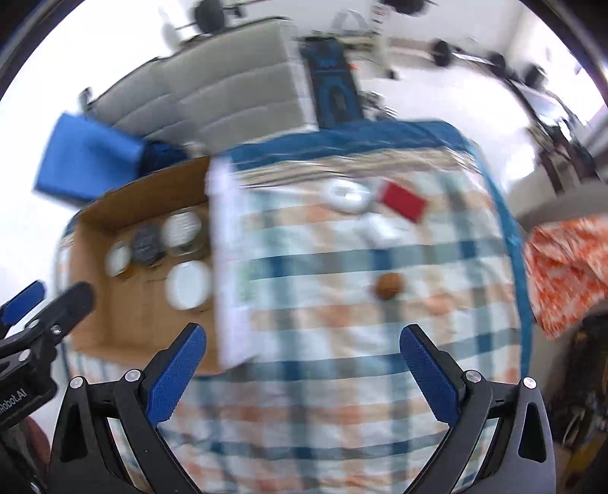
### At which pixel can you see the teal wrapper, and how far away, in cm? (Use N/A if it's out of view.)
N/A

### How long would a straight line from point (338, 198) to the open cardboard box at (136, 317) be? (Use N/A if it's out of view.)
Roughly 39.8 cm

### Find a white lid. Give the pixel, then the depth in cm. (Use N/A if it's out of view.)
(188, 285), 29.4 cm

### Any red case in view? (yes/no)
Yes

